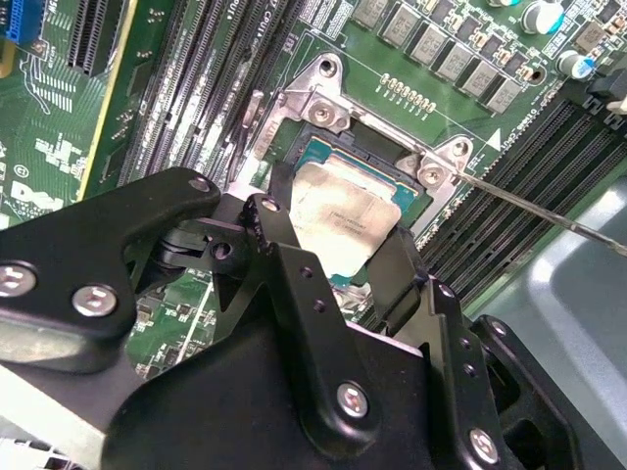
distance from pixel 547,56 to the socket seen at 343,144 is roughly 0.072 m
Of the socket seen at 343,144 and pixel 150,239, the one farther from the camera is the socket seen at 343,144.
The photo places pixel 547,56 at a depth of 0.125 m.
